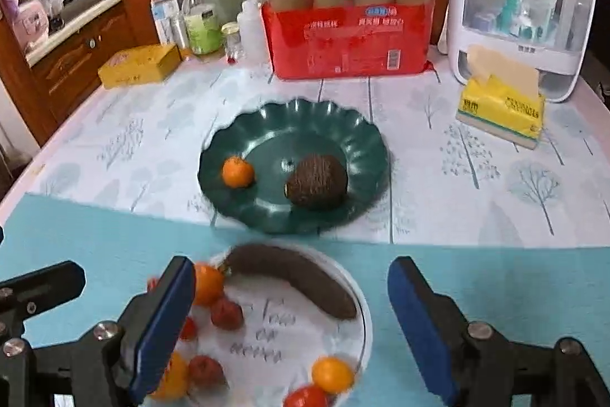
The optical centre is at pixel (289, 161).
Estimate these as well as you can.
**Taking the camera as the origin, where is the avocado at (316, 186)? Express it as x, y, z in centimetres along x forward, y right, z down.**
(35.8, 2.6, 1.6)

